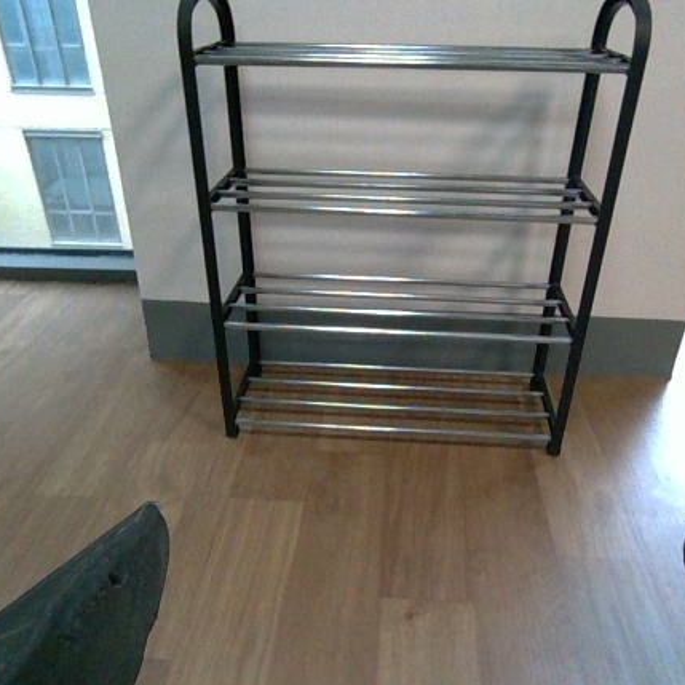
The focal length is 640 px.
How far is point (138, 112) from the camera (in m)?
0.913
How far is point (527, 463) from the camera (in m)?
0.895
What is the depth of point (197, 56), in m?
0.655
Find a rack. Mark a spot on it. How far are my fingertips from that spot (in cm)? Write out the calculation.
Where the fingertips would meet: pixel (419, 525), depth ~ 10.2 cm
Rack: pixel (329, 395), depth ~ 105.5 cm
Forward = object depth - fingertip depth = 105.5 - 10.2 = 95.3 cm
Right of the fingertips ~ -6.4 cm
Down from the fingertips ~ -1.5 cm
Distance = sqrt(forward**2 + right**2 + down**2) = sqrt(95.3**2 + (-6.4)**2 + (-1.5)**2) = 95.5 cm
